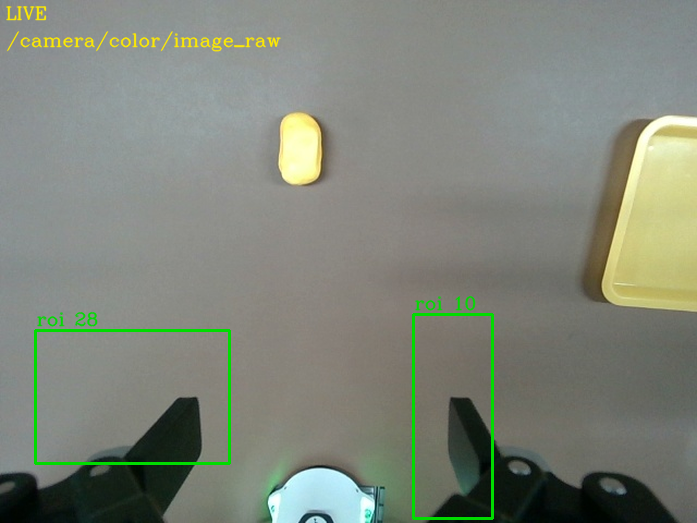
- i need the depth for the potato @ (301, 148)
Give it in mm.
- 534 mm
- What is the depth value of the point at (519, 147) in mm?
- 576 mm
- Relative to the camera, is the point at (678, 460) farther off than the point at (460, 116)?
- Yes
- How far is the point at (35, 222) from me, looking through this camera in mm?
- 626 mm
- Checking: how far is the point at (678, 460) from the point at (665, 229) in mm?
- 395 mm
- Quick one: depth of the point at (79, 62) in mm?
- 564 mm
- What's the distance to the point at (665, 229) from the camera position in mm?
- 599 mm
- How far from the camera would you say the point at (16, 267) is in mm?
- 646 mm
